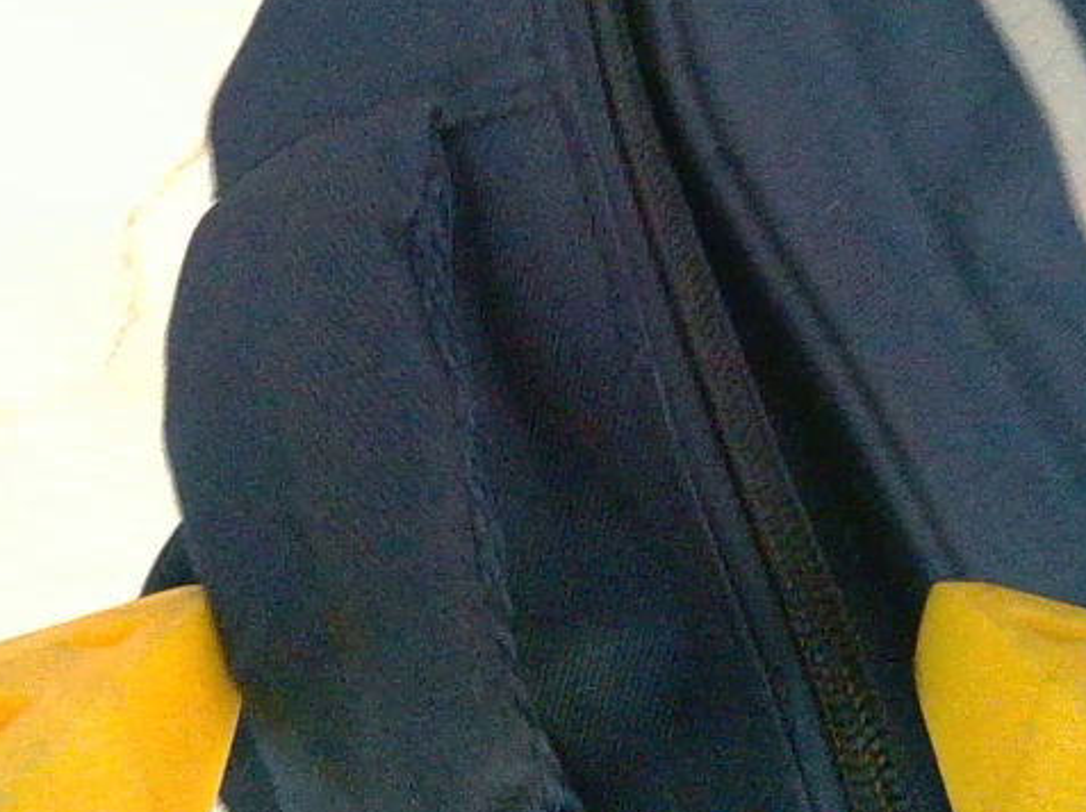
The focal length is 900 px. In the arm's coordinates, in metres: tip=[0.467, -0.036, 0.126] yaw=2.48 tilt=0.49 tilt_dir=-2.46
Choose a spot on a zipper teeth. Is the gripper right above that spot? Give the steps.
Zipper teeth: at (841, 697)
Going straight down, the gripper lands at: (574, 615)
Gap right in the image ~ 0.026 m
Gap up in the image ~ -0.008 m
Image right, in the arm's axes = (cos(yaw), sin(yaw)) = (cos(2.48), sin(2.48)) = (-0.789, 0.614)
Image up, in the arm's axes = (-sin(yaw), cos(yaw)) = (-0.614, -0.789)
Move = gap right * image right + gap up * image up = 0.026 * (-0.789, 0.614) + (-0.008) * (-0.614, -0.789) = (-0.016, 0.022) m
Goal = tip + move = (0.467, -0.036) + (-0.016, 0.022) = (0.451, -0.014) m
Length of the move = sqrt((-0.016)**2 + 0.022**2) = 0.027 m
Lined up (within 0.02 m)? 0.027 >= 0.02, so no
